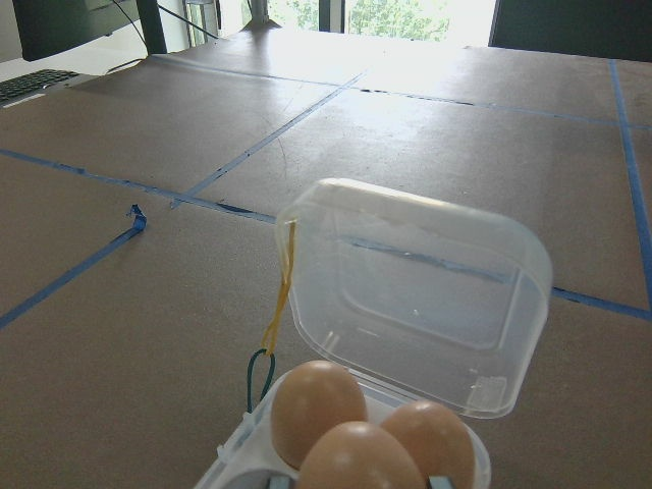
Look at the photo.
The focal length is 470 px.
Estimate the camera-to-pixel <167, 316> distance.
Roughly 31.8 centimeters
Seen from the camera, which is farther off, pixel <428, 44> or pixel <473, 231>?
Pixel <428, 44>
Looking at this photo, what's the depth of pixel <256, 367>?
Roughly 28.2 centimeters
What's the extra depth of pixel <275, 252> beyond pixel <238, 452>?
Roughly 18.5 centimeters
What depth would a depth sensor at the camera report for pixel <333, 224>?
Roughly 19.5 centimeters
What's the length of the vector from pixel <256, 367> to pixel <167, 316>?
Roughly 7.9 centimeters
